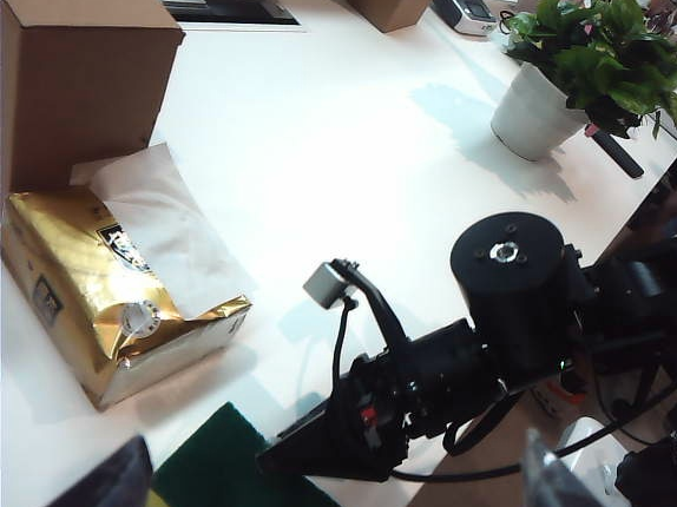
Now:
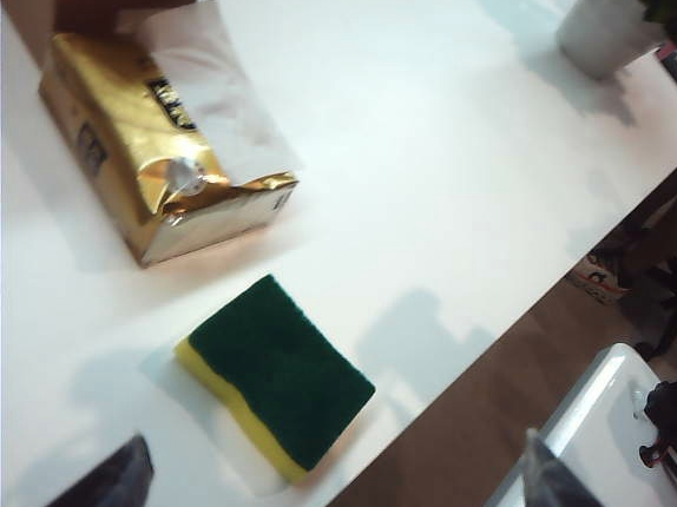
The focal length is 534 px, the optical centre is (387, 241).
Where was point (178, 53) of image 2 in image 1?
[131, 198]
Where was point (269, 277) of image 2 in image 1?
[228, 405]
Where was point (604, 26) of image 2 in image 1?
[532, 115]
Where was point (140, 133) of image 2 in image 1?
[95, 282]
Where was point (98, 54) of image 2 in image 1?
[52, 209]
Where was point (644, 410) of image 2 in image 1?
[615, 485]
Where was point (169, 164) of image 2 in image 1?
[122, 308]
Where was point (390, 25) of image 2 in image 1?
[335, 135]
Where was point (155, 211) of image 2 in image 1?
[110, 356]
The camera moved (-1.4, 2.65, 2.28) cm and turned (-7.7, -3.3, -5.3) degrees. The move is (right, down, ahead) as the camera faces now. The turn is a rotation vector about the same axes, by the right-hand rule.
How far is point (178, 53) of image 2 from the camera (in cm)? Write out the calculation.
Same point in image 1: (131, 198)
Lens distortion: small
Without the rotation = (131, 198) rotated by (7.7, 3.3, 5.3) degrees = (171, 104)
Disparity in y = 104 - 53 = 51 px
Pixels from centre = 104 - 241 = -137 px
Depth = (focal length * move down - pixels from centre * move ahead) / disparity = (534 * 2.65 - (-137) * 2.28) / 51 = (1415.1 - (-312.36)) / 51 = 1727.46 / 51 = 33.9 cm
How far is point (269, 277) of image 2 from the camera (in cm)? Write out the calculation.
Same point in image 1: (228, 405)
Lens distortion: small
Without the rotation = (228, 405) rotated by (7.7, 3.3, 5.3) degrees = (255, 314)
Disparity in y = 314 - 277 = 37 px
Pixels from centre = 314 - 241 = 73 px
Depth = (focal length * move down - pixels from centre * move ahead) / disparity = (534 * 2.65 - 73 * 2.28) / 37 = (1415.1 - 166.44) / 37 = 1248.66 / 37 = 33.7 cm
